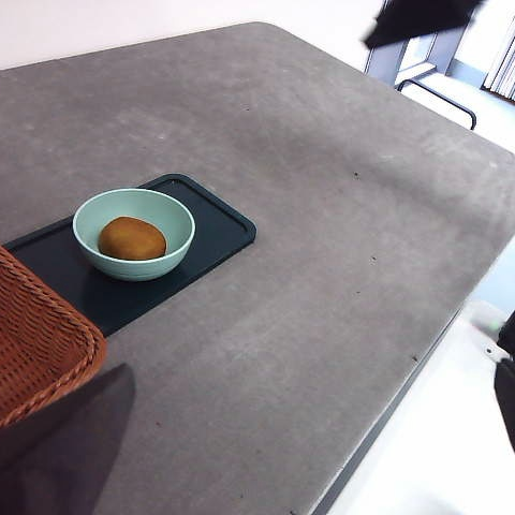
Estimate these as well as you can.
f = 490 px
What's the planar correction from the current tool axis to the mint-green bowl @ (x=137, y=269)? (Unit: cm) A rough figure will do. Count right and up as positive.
[-18, -11]

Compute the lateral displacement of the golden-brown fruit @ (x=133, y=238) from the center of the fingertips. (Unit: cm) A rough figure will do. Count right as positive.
-20

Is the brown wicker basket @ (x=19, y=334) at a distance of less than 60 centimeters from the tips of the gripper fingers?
yep

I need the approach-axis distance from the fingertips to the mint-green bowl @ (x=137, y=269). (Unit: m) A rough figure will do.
0.36

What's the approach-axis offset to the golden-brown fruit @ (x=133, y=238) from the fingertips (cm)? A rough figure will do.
39

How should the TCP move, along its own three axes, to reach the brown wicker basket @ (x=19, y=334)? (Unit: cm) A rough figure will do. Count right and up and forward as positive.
[-27, -15, 29]

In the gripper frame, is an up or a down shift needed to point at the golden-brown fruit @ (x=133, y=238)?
down

